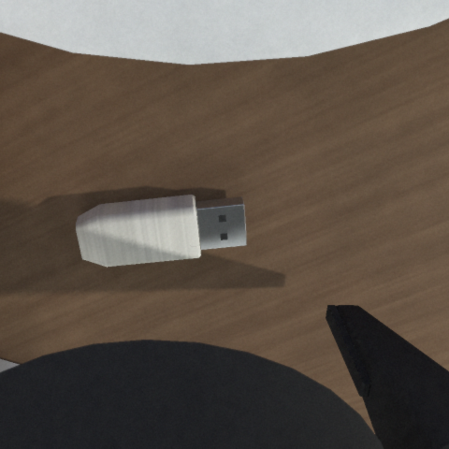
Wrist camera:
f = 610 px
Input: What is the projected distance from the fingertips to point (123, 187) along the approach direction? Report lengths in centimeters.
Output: 1.3 centimeters.
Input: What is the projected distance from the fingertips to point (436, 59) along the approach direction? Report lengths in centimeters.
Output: 1.0 centimeters.
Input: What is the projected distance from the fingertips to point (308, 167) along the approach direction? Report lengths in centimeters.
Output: 1.1 centimeters.
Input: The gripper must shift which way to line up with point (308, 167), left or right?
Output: Hmm, right.
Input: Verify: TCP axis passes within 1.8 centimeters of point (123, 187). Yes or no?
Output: no
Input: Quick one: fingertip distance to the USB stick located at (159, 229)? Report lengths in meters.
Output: That's about 0.024 meters.
